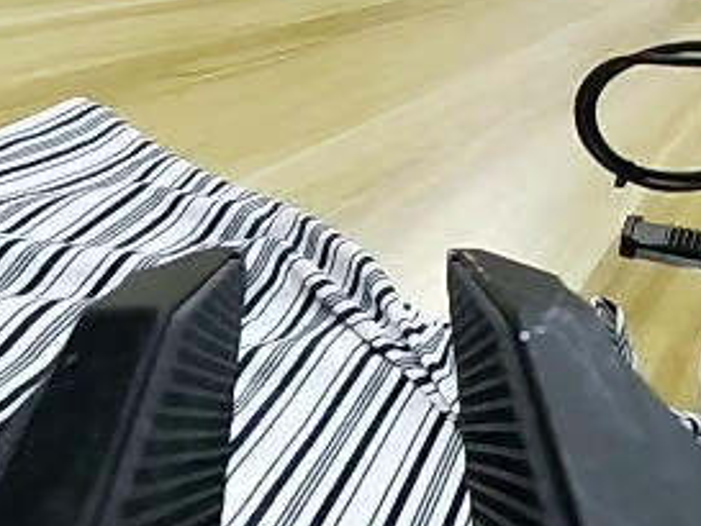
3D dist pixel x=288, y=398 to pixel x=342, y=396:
0.020 m.
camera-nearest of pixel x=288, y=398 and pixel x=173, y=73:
Pixel x=288, y=398.
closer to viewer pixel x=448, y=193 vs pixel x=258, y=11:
Pixel x=448, y=193.
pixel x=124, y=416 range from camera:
0.065 m.
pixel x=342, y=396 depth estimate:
0.277 m.
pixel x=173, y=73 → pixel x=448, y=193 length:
0.182 m.
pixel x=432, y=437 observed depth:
0.275 m.
